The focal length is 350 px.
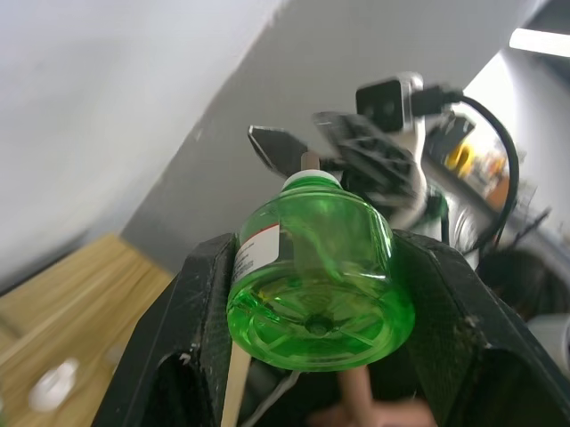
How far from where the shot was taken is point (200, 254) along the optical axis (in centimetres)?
8.2

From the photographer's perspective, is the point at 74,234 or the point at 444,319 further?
the point at 74,234

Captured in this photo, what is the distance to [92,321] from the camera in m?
0.394

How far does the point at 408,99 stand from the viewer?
229mm

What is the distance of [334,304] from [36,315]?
394mm

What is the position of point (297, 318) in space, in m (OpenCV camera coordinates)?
(0.003, 0.024, 0.082)

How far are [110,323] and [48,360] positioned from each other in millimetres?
81

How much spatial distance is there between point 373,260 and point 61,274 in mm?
445

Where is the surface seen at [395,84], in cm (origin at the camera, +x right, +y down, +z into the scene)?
(7.2, -8.5, 22.8)

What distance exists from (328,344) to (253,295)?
1.02 inches

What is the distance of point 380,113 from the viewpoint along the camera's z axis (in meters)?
0.231

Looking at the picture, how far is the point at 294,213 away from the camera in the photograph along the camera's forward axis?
86 mm

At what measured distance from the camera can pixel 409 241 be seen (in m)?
0.085

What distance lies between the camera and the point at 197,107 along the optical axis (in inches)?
26.47

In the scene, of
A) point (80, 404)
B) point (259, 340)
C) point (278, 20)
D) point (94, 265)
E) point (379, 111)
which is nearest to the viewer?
point (259, 340)

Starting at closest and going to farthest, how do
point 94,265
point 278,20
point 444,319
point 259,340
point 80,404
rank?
point 444,319, point 259,340, point 80,404, point 94,265, point 278,20

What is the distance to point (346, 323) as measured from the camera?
8.3cm

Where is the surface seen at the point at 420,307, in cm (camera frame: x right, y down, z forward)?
(3.0, 2.1, 7.7)

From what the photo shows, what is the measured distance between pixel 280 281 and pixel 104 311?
41.5 cm

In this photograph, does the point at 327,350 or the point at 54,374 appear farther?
the point at 54,374

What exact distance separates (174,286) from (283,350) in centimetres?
3.5

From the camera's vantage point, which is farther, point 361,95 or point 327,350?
point 361,95

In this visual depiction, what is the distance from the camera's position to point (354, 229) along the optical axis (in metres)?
0.084
